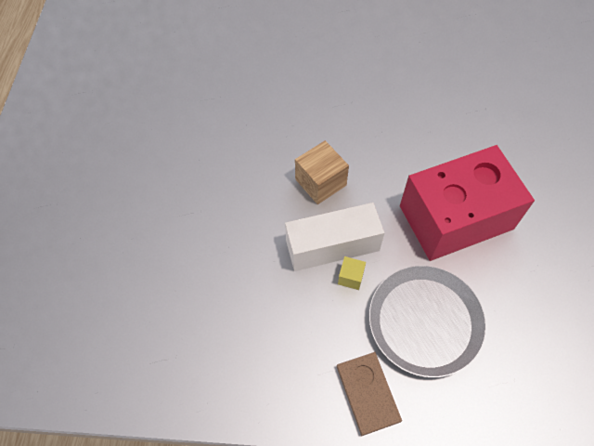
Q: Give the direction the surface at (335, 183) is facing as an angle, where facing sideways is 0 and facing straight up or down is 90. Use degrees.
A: 0°
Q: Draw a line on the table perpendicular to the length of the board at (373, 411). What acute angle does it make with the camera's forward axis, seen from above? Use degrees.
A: 72°
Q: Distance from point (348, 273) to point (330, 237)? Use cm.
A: 4.9cm
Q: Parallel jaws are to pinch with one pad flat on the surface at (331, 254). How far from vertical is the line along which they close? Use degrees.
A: 90°
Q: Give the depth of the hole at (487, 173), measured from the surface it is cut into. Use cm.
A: 1.1cm
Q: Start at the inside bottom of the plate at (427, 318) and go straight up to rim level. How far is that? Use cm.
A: 1.2cm
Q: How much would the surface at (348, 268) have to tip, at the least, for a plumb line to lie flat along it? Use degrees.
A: 90°
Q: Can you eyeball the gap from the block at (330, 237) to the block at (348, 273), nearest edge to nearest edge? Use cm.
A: 0.7cm
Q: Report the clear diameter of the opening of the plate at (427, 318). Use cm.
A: 13.4cm
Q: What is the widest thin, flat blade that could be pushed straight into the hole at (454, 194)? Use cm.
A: 2.8cm
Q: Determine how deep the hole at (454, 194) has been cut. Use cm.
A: 0.6cm
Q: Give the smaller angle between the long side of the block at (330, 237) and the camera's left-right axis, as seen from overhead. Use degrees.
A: 14°
